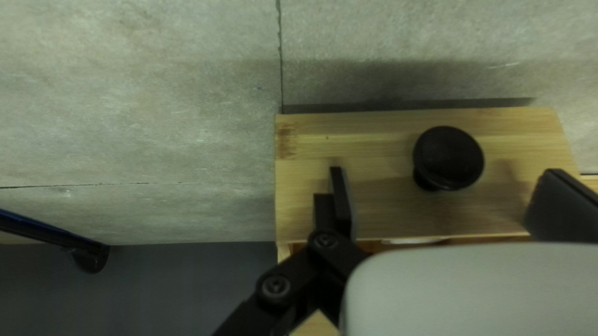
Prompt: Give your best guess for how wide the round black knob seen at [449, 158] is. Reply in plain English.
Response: 33 mm wide.

